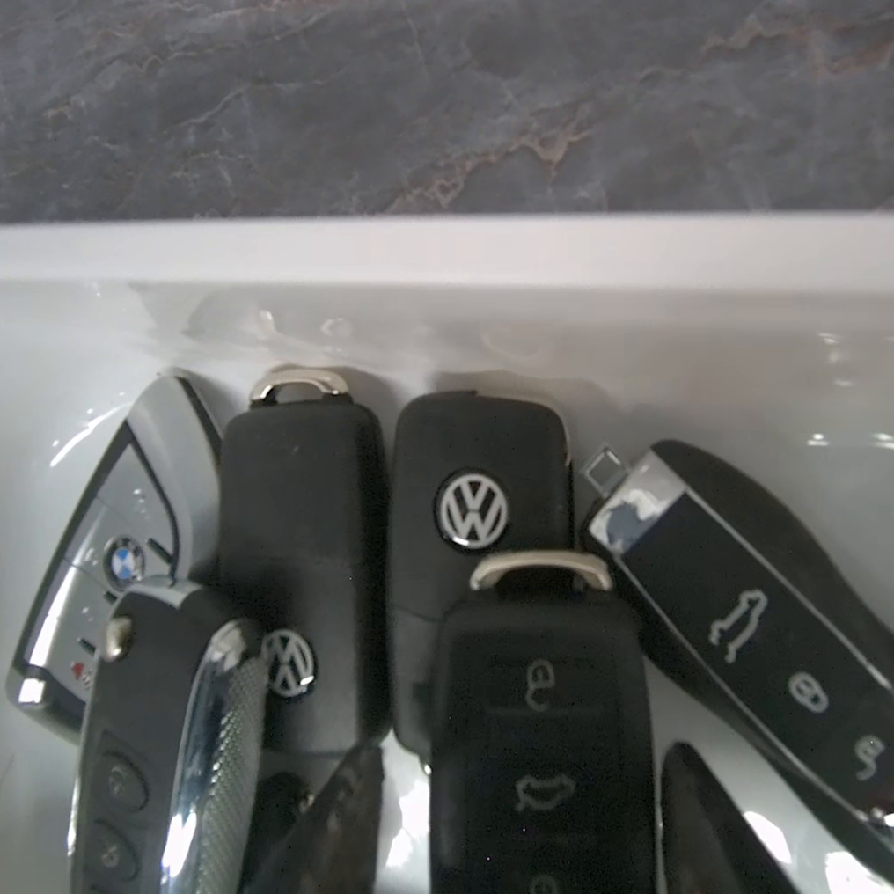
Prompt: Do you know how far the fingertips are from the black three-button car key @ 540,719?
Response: 1.6 cm

